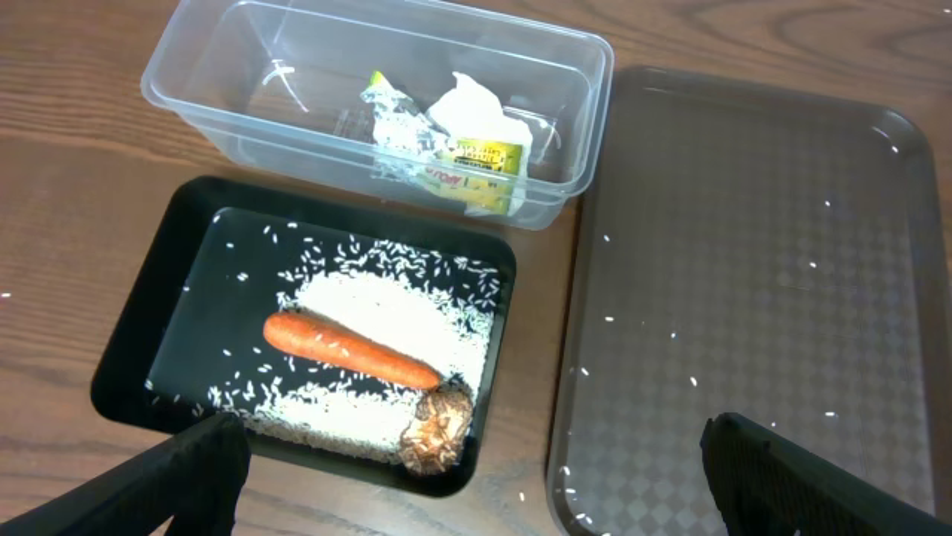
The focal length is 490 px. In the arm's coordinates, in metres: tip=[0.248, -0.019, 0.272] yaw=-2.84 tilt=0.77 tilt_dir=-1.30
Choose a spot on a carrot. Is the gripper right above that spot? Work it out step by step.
Carrot: at (308, 337)
Spot straight below the gripper: (462, 427)
Gap right in the image: about -0.113 m
Gap up in the image: about 0.060 m
Image right, in the arm's axes = (cos(yaw), sin(yaw)) = (cos(-2.84), sin(-2.84)) = (-0.955, -0.297)
Image up, in the arm's axes = (-sin(yaw), cos(yaw)) = (0.297, -0.955)
Move = gap right * image right + gap up * image up = -0.113 * (-0.955, -0.297) + 0.060 * (0.297, -0.955) = (0.126, -0.024) m
Target = tip + move = (0.248, -0.019) + (0.126, -0.024) = (0.374, -0.043) m
Length of the move = sqrt(0.126^2 + (-0.024)^2) = 0.128 m
Lined up (within 0.02 m)? 0.128 >= 0.02, so no
